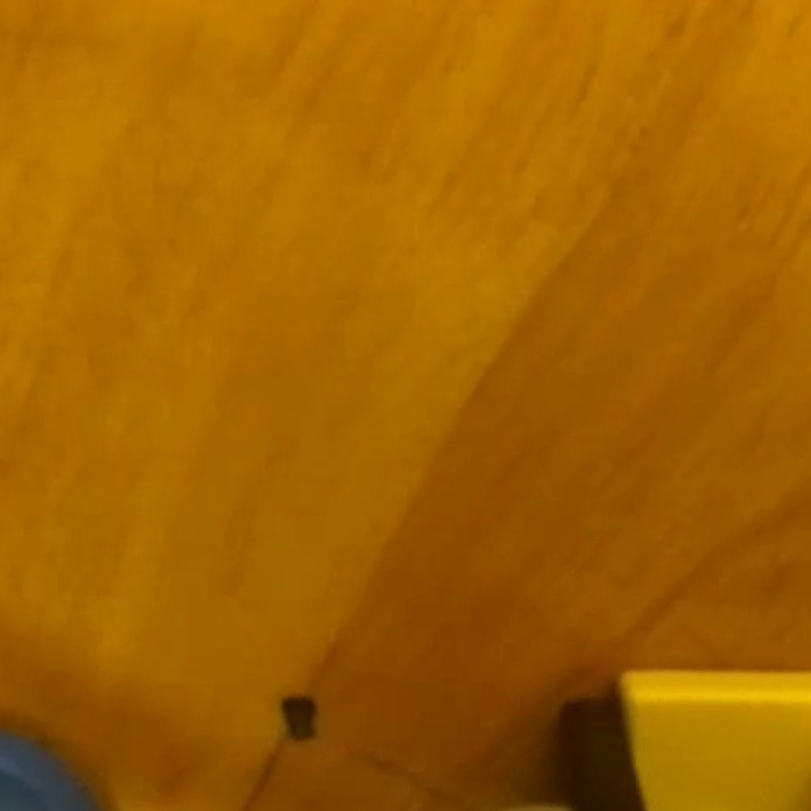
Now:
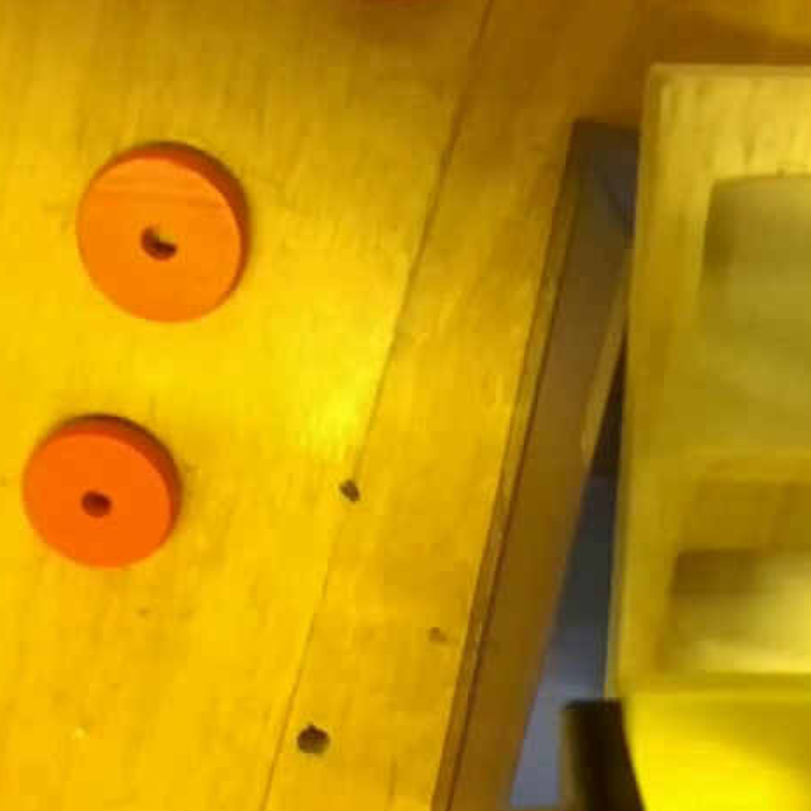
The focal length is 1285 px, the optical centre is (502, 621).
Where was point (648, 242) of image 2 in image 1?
moved
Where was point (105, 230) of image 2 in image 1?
out of view
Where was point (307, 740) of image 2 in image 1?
out of view
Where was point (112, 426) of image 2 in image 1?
out of view
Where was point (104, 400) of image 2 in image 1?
out of view
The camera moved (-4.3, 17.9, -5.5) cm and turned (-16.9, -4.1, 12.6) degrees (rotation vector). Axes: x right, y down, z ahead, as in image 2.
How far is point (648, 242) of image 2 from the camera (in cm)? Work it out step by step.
In image 1: it moved, so can't triangulate
Depth ≈ 16.4 cm
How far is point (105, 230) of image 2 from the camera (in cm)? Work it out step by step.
In image 1: out of view, so can't triangulate
Depth ≈ 28.4 cm
